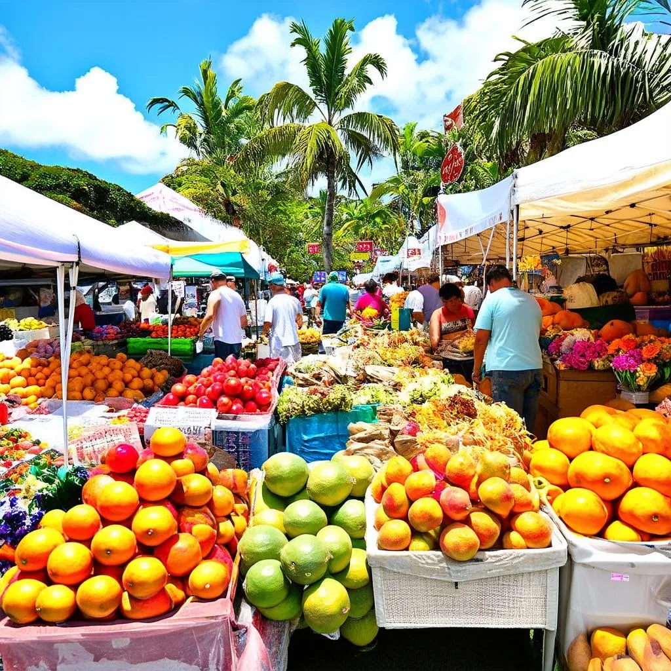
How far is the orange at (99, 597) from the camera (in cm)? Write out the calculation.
Opposite edges: (75, 597), (121, 597)
Actual size ≈ 18.8 cm
Apparent size = 121 - 75 = 46 px
Focal length ≈ 480 px
Depth = focal length × actual size / apparent size = 480 × 18.8 / 46 = 196.2 cm
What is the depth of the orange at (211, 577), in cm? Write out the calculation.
Opposite edges: (187, 580), (230, 580)
Actual size ≈ 18.9 cm
Apparent size = 230 - 187 = 43 px
Depth = focal length × actual size / apparent size = 480 × 18.9 / 43 = 211.0 cm
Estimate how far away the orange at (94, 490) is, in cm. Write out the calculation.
Opposite edges: (105, 474), (84, 503)
Actual size ≈ 16.8 cm
Apparent size = √((105 - 84)² + (503 - 474)²) = 36 px
Depth = focal length × actual size / apparent size = 480 × 16.8 / 36 = 224.0 cm
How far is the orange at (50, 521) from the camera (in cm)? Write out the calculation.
Opposite edges: (38, 525), (62, 531)
Actual size ≈ 11.8 cm
Apparent size = √((62 - 38)² + (531 - 525)²) = 25 px
Depth = focal length × actual size / apparent size = 480 × 11.8 / 25 = 226.6 cm
